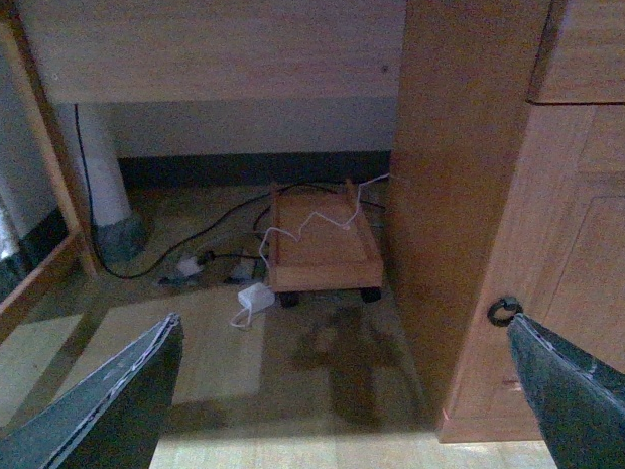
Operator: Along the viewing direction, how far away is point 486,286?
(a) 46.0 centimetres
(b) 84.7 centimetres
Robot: a
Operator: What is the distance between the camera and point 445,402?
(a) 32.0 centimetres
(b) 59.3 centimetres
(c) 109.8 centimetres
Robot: b
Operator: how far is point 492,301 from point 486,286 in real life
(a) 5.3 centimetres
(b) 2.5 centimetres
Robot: b
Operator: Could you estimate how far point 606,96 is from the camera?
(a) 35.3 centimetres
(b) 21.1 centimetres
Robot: a
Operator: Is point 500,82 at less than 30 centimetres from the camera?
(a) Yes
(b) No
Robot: b
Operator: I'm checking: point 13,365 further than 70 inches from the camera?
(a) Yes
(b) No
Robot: b
